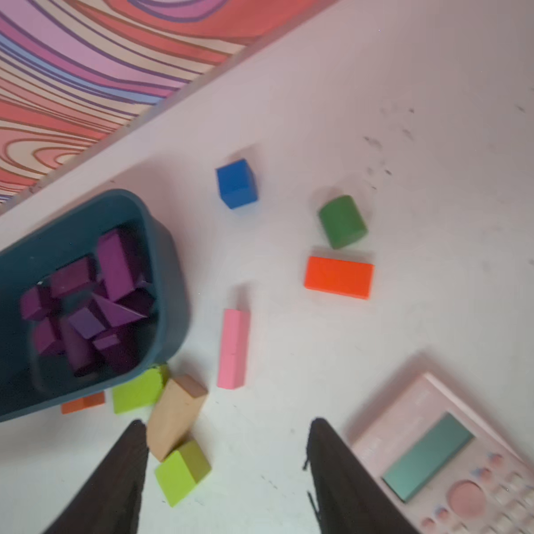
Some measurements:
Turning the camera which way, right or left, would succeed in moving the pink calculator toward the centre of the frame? Right
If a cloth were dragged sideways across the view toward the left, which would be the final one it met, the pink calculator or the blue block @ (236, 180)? The blue block
